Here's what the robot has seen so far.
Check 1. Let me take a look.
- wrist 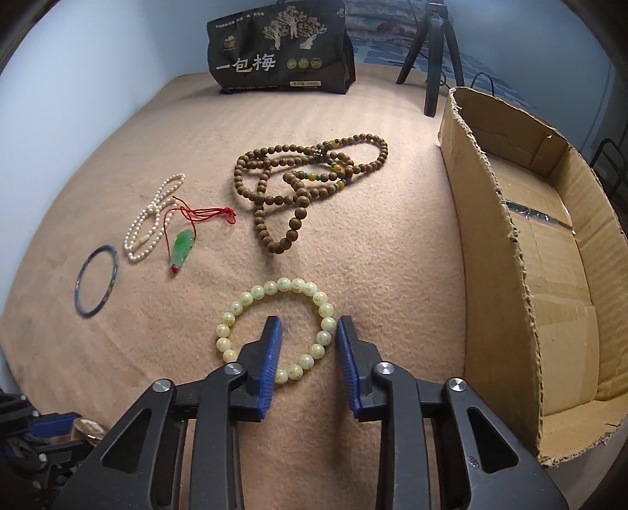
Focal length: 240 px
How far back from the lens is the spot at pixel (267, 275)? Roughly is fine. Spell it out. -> one hundred thirty-nine millimetres
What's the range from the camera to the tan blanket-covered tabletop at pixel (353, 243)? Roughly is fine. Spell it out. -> one hundred forty-four millimetres
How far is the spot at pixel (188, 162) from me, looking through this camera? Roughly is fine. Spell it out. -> two hundred fifteen millimetres
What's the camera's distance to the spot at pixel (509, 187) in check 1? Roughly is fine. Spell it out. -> one hundred fifty-four millimetres
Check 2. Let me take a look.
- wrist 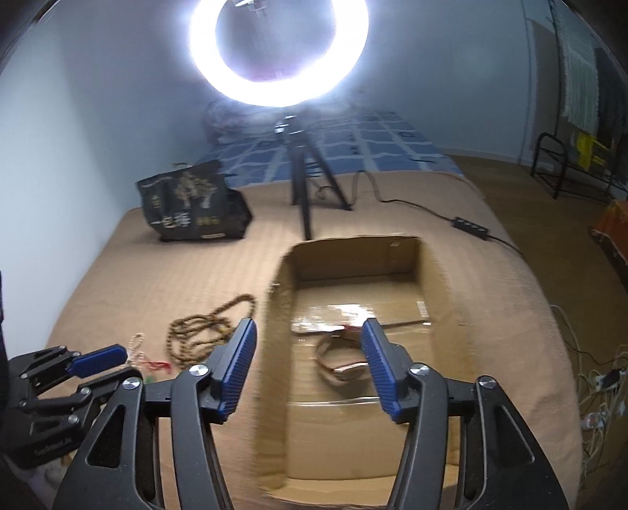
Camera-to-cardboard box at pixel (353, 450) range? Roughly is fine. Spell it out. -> one hundred sixty-three millimetres
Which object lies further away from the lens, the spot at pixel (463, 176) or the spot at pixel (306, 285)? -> the spot at pixel (463, 176)
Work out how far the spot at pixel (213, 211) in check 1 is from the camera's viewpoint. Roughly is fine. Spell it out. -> one hundred sixty-nine millimetres
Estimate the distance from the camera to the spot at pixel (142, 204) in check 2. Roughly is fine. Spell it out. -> four hundred twenty-two millimetres
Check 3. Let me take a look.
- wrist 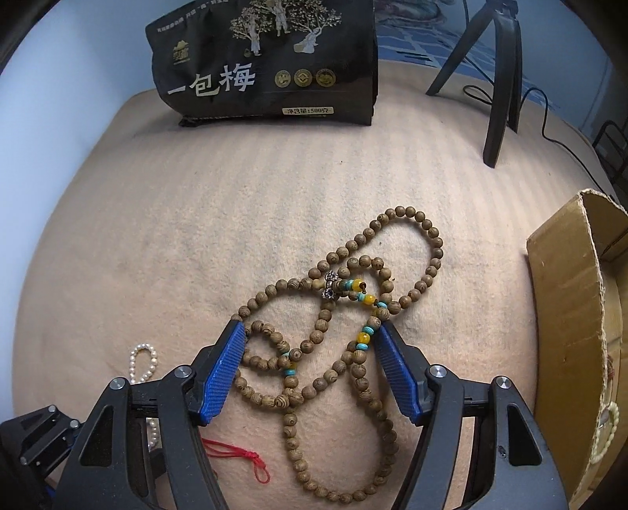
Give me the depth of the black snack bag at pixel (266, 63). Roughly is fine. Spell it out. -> one hundred fifty-five millimetres
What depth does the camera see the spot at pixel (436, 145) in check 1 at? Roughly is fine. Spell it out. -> one hundred ninety-six millimetres
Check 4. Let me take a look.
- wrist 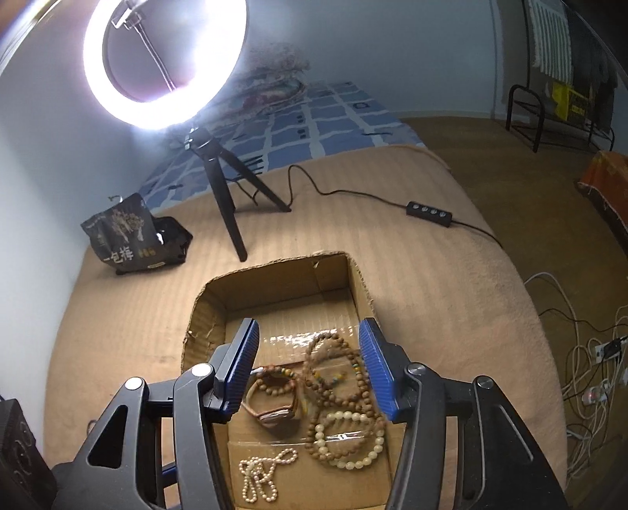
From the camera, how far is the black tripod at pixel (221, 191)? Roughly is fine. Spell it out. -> three hundred eleven millimetres
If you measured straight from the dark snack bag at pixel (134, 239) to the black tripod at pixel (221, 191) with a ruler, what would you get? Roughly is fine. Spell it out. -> two hundred three millimetres
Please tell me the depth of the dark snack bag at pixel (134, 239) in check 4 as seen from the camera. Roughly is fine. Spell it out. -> three hundred forty-nine millimetres
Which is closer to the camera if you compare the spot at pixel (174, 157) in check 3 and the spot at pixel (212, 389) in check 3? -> the spot at pixel (212, 389) in check 3
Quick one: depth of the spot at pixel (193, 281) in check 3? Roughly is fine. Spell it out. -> one hundred thirty-eight millimetres
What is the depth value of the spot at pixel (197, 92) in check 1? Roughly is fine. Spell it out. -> three hundred fifty-eight millimetres
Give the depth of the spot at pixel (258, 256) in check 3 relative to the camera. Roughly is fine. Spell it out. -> one hundred forty millimetres
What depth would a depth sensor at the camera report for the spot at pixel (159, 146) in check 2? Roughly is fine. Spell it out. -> seven hundred twenty millimetres
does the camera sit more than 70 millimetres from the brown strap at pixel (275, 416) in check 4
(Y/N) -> Y
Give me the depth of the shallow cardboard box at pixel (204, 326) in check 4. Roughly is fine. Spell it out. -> two hundred thirty-six millimetres
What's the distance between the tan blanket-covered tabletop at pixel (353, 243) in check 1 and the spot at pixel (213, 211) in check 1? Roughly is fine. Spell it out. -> one hundred five millimetres
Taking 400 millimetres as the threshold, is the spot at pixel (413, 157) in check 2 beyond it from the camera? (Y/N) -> Y
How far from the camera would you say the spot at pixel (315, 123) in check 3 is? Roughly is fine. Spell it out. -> one hundred ninety-three millimetres
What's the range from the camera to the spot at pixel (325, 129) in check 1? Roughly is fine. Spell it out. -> two hundred eighteen millimetres
